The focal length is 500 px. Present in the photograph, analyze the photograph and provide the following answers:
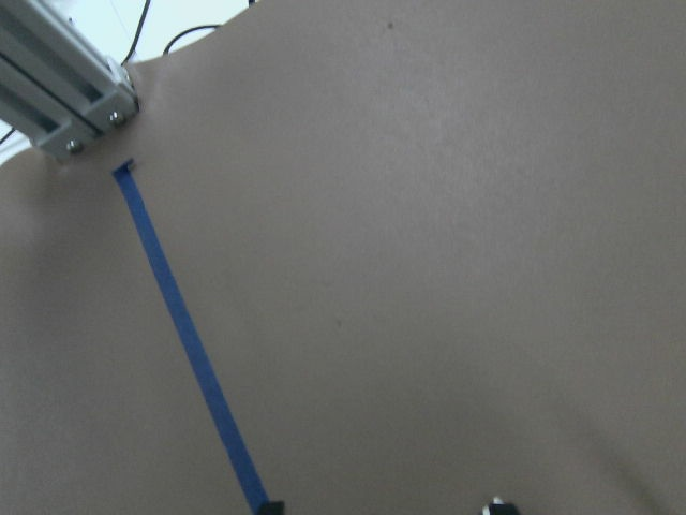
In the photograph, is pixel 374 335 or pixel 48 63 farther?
pixel 48 63

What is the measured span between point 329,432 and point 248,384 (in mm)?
48

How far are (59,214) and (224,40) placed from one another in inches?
6.07

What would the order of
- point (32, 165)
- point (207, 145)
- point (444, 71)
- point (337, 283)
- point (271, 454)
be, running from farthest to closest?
point (32, 165) → point (207, 145) → point (444, 71) → point (337, 283) → point (271, 454)

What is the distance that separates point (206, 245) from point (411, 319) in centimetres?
12.3

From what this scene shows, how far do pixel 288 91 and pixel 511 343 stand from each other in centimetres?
19.3

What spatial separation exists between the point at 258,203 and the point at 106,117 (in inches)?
4.74

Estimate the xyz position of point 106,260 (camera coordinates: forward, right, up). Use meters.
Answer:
(0.293, -0.140, -0.002)

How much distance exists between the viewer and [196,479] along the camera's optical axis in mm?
239

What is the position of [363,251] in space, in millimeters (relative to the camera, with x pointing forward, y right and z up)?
(257, 10, 2)

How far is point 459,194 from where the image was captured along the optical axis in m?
0.255

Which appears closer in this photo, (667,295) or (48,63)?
(667,295)

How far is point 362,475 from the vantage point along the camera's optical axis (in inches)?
8.67

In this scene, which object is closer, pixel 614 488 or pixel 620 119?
pixel 614 488

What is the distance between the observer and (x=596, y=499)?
0.648 feet

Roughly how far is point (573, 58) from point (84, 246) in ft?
0.982

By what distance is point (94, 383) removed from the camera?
269 mm

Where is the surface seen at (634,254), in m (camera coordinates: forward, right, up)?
(0.226, 0.132, 0.001)

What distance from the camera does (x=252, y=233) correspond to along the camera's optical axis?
276mm

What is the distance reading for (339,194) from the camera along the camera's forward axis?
0.889 ft

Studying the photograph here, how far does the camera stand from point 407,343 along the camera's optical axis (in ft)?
0.773

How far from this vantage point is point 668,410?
203 mm

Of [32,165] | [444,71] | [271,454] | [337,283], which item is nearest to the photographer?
[271,454]
